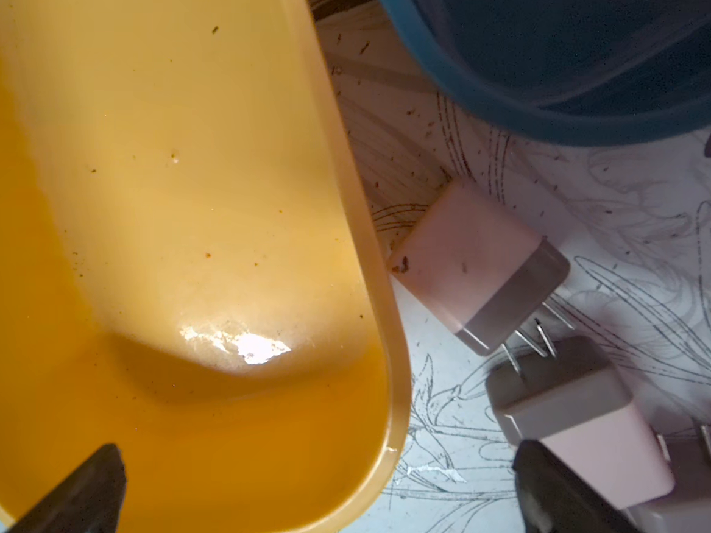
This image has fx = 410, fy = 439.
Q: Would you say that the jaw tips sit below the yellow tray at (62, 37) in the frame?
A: yes
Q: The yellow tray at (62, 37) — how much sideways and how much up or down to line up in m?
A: 0.119m to the left; 0.080m up
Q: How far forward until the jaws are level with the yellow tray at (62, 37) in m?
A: 0.141m
